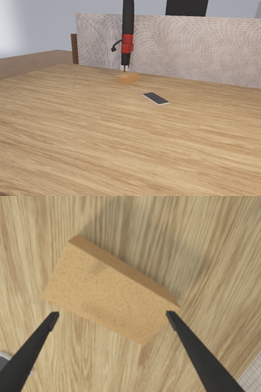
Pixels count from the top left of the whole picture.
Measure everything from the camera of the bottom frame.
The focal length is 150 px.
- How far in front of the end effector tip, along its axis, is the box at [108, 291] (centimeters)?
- 3.2 cm
